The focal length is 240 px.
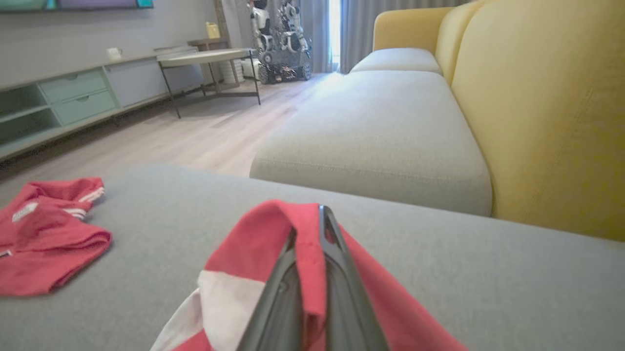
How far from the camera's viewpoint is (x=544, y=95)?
14.54 inches

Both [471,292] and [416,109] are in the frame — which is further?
[416,109]

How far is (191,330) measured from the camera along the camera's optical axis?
16.8 cm

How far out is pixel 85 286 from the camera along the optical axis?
0.842 ft

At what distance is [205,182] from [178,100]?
2.761 metres

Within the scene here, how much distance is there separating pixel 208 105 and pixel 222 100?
0.192 meters

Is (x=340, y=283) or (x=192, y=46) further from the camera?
(x=192, y=46)

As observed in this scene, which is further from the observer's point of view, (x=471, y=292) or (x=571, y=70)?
(x=571, y=70)

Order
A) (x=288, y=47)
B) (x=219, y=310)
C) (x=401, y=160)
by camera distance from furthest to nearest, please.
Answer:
1. (x=288, y=47)
2. (x=401, y=160)
3. (x=219, y=310)

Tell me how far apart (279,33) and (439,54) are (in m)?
2.179

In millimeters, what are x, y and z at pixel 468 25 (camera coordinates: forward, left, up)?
(1063, -715, 775)

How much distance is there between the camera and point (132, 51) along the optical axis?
7.203ft

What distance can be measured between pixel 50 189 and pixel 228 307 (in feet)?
1.527

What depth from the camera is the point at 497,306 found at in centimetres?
20.8

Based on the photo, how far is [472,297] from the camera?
0.216 meters

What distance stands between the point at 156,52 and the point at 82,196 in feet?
8.019

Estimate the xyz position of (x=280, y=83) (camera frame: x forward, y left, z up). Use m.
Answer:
(3.069, 0.418, 1.432)

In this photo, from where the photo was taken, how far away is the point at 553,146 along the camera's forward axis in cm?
35.3

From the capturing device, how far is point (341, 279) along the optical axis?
0.214ft

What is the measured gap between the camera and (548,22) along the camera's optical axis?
393mm

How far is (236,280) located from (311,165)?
0.437m

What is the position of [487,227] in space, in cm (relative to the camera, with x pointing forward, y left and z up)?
(30.3, -22.4, -4.3)

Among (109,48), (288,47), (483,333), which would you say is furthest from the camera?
(288,47)
